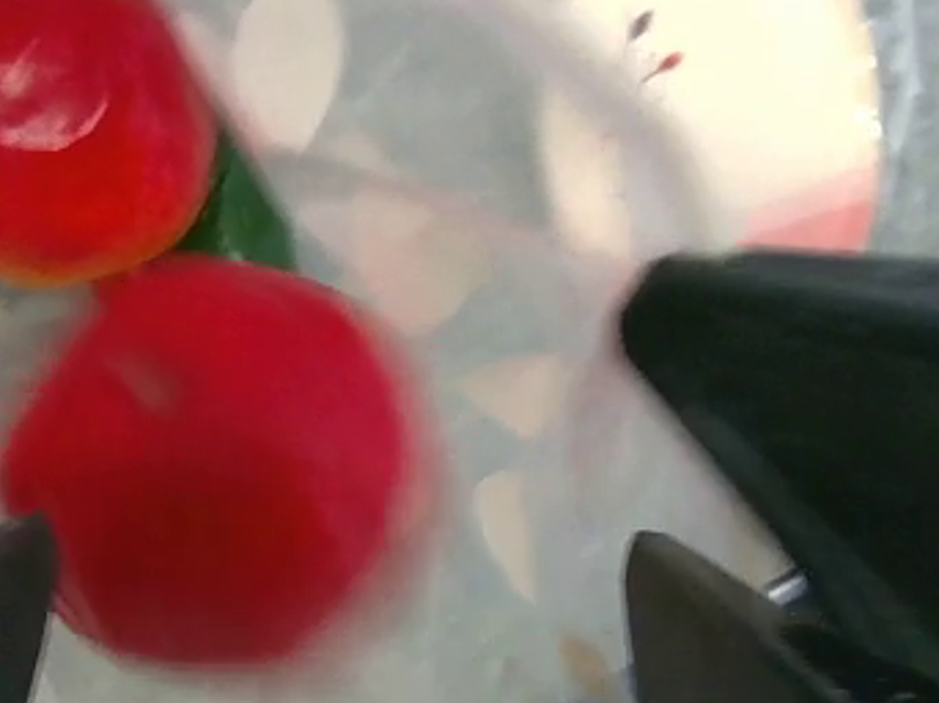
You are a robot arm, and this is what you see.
Prompt: State the lateral offset of the glossy red tomato at [50, 124] with respect to the gripper tips. Report lengths in m.
Response: Left: 0.071 metres

Prompt: Give the along-axis distance from the fingertip plane to the glossy red tomato at [50, 124]. Report lengths in m.
Response: Approximately 0.126 metres

